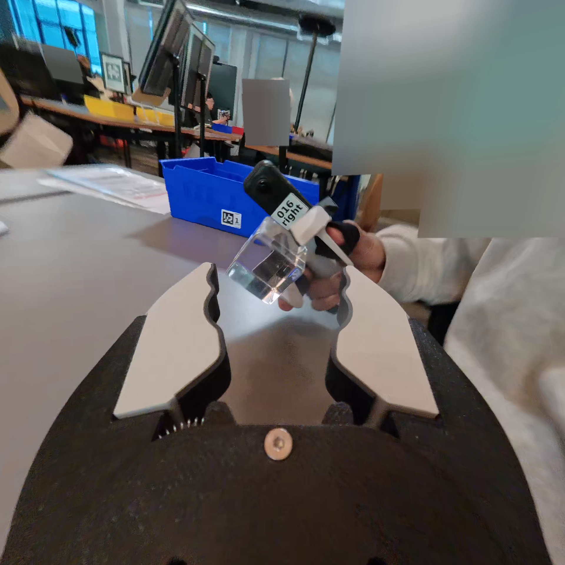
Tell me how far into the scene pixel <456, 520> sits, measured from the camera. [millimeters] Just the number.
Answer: 40
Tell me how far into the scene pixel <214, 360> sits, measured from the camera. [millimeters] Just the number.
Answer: 72
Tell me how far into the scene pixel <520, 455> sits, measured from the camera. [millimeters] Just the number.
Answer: 163
